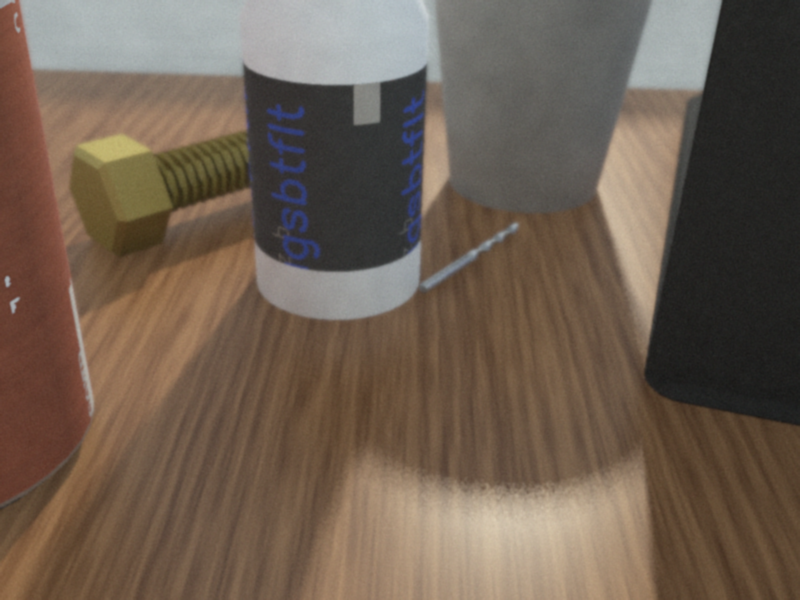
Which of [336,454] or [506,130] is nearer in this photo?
[336,454]

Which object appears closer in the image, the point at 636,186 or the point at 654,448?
the point at 654,448

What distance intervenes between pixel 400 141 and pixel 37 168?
0.09 metres

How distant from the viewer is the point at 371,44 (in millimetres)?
212

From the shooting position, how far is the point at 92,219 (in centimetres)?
27.8

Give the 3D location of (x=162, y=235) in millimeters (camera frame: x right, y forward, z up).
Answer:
(-74, 282, 20)

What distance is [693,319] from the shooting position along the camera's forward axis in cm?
19.4

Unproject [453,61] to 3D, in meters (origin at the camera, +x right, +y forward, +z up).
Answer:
(0.018, 0.296, 0.078)

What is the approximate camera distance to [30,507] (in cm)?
18.3

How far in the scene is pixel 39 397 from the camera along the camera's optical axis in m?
0.18

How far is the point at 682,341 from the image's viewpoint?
20.1 centimetres

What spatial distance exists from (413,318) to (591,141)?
0.10 meters

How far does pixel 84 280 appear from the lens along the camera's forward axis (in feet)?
0.87

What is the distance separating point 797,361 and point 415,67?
113 millimetres

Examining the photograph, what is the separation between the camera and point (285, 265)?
24.4 cm

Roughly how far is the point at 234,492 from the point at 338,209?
79 mm

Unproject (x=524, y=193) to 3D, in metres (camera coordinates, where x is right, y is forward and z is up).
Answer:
(0.042, 0.307, 0.036)

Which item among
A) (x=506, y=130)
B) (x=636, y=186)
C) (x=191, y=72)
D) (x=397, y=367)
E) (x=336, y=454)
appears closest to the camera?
(x=336, y=454)

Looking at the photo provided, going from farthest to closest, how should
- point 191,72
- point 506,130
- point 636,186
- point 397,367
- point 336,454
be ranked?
point 191,72
point 636,186
point 506,130
point 397,367
point 336,454

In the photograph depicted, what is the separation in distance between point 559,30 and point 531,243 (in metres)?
0.07

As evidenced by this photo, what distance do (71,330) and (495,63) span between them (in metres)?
0.16

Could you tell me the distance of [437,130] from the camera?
381 mm
